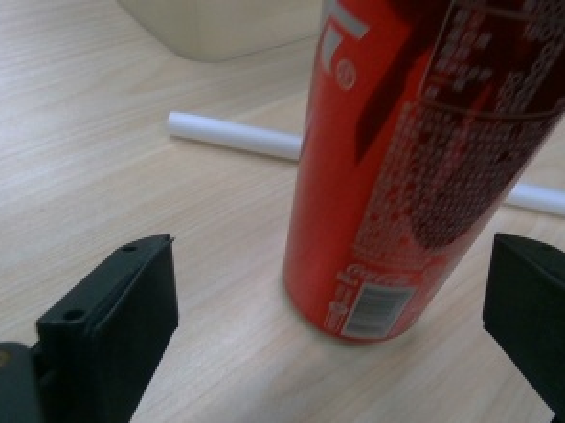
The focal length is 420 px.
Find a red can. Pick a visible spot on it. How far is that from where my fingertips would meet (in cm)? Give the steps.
Where the fingertips would meet: pixel (336, 257), depth ≈ 11.4 cm
Red can: pixel (449, 81), depth ≈ 7.3 cm
Ahead = object depth - fingertip depth = 7.3 - 11.4 = -4.1 cm
Right of the fingertips ≈ 1.7 cm
Down from the fingertips ≈ -3.4 cm
Distance = √(ahead² + right² + down²) = √((-4.1)² + 1.7² + (-3.4)²) = 5.6 cm
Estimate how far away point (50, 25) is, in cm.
26.4
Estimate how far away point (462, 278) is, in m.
0.176
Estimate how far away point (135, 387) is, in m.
0.075
